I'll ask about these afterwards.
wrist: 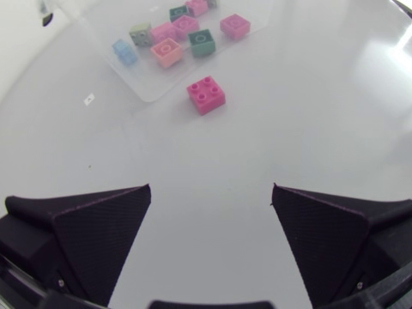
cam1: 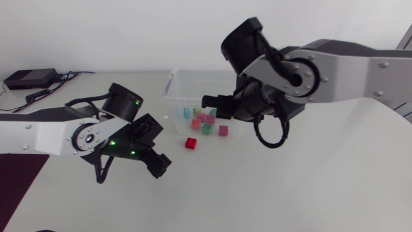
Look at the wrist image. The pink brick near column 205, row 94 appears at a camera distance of 20 centimetres.
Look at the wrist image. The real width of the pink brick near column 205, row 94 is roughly 3 centimetres.
